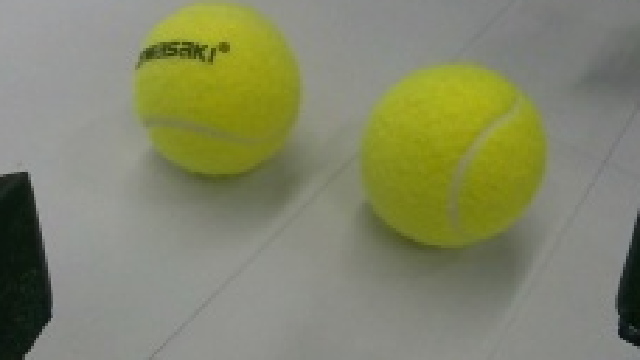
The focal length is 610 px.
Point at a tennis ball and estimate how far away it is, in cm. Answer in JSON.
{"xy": [217, 88], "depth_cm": 21.4}
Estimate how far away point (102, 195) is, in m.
0.248
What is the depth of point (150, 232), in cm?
23.7
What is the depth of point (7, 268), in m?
0.082
